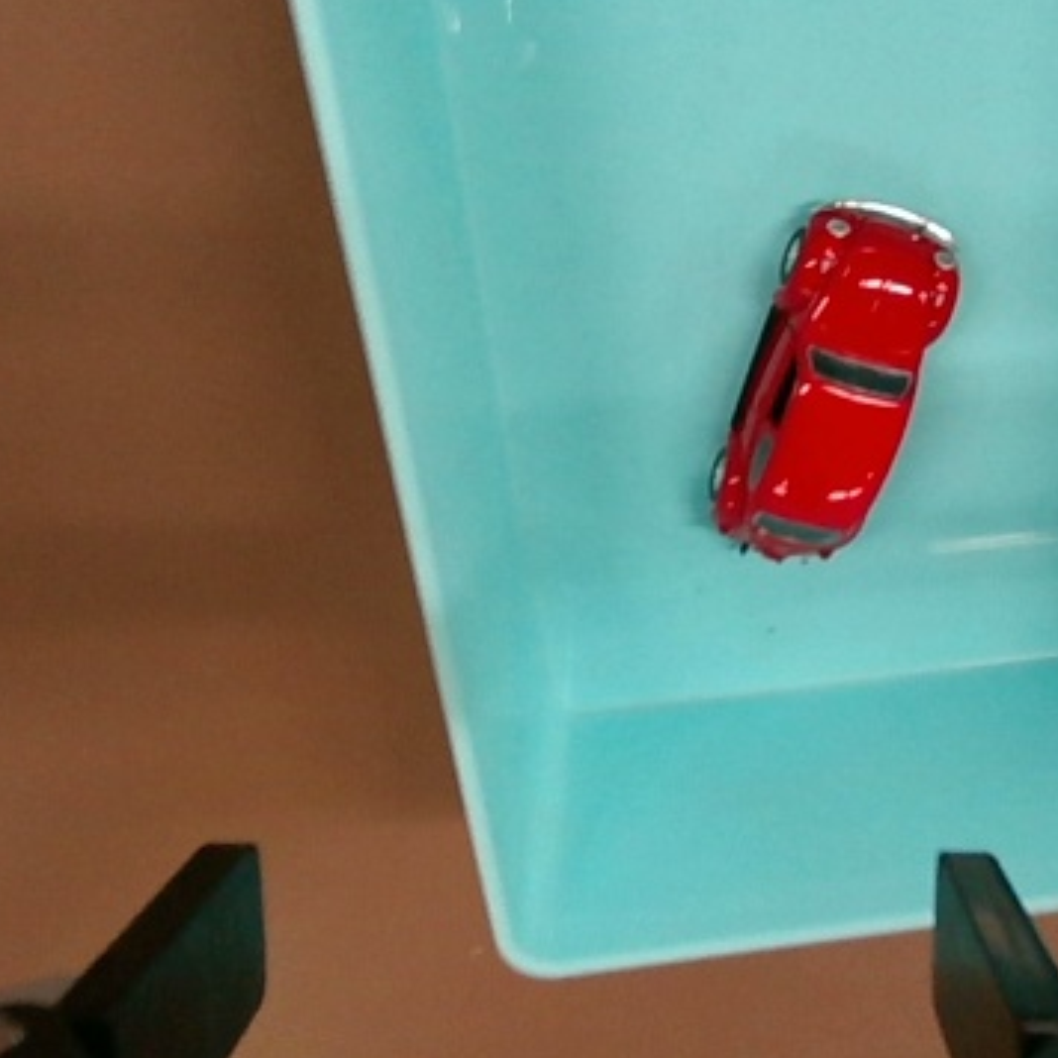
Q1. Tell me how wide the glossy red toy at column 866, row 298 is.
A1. ~4.7 centimeters

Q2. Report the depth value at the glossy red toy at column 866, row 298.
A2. ~31.0 centimeters

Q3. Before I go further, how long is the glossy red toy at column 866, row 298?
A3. ~10.4 centimeters

